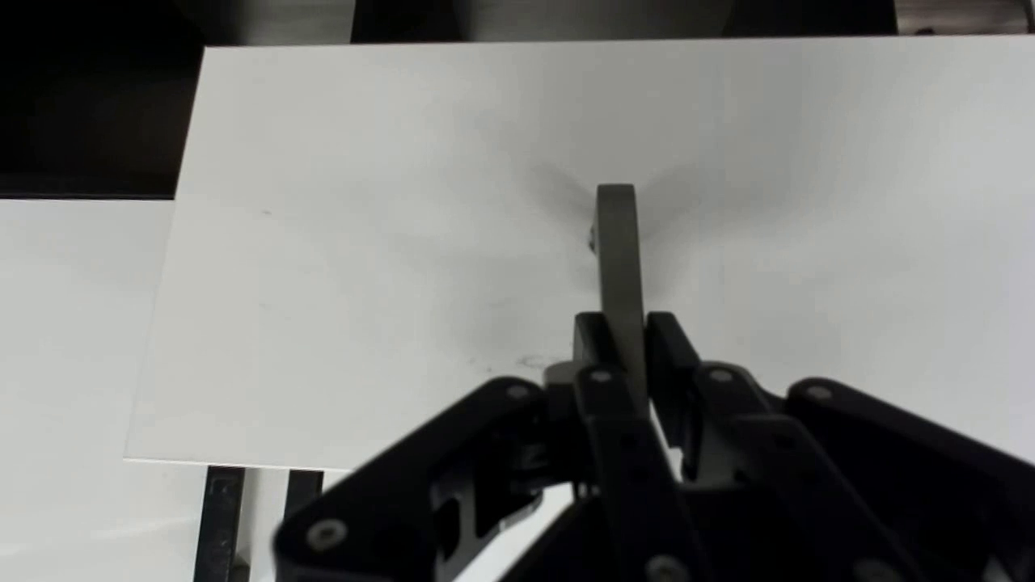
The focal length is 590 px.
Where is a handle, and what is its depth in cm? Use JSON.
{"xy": [618, 250], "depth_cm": 17.1}
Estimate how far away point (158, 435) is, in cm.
20.0
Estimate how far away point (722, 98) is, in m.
0.220
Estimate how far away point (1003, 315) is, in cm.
19.9
